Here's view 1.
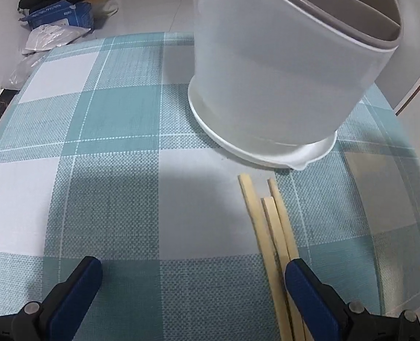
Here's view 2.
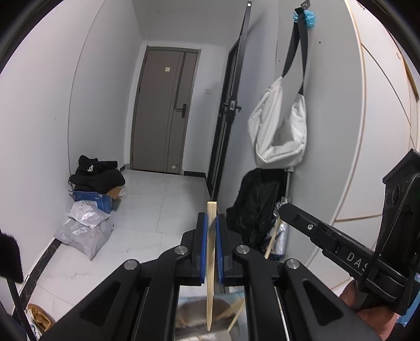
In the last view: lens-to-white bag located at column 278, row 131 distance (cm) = 50.0
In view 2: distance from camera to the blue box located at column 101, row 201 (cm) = 107.1
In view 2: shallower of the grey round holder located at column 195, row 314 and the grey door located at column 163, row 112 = grey round holder
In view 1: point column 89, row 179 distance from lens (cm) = 13.4
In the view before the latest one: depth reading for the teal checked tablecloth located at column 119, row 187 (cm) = 13.4
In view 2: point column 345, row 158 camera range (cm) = 30.3
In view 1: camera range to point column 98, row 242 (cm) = 11.4
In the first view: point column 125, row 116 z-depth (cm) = 16.4
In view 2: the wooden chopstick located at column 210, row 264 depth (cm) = 11.4
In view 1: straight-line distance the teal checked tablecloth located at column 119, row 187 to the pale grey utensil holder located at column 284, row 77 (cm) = 11.2
